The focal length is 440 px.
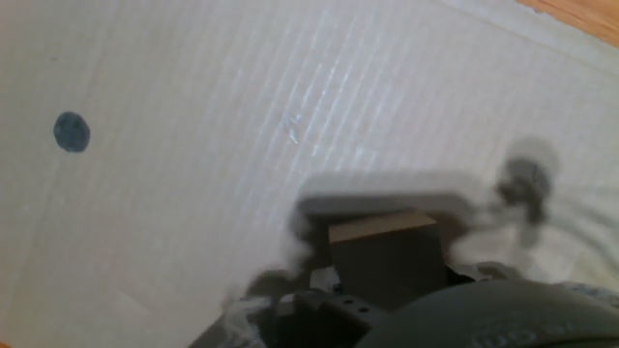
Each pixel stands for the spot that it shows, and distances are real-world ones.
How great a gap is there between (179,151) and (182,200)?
0.092ft

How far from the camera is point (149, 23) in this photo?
24.2 centimetres

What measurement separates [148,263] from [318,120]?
0.418 feet

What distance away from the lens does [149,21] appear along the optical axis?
0.242m

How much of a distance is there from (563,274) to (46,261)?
293 millimetres

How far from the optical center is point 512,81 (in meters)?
0.237

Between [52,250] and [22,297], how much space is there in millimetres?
34

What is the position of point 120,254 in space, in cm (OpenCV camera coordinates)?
(-11.2, 4.5, 25.2)

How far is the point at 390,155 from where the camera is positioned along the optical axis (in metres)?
0.242

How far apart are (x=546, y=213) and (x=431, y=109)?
3.35 inches

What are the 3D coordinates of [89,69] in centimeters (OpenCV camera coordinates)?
(-12.6, -6.0, 24.5)

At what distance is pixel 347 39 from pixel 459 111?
73mm

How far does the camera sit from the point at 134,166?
0.248 metres

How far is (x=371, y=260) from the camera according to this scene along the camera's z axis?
17.8 centimetres

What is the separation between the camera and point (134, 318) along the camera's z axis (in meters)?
0.255

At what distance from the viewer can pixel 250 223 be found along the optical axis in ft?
0.815

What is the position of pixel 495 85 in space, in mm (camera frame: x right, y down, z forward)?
(97, -49, 238)

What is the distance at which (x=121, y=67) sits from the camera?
24.4cm
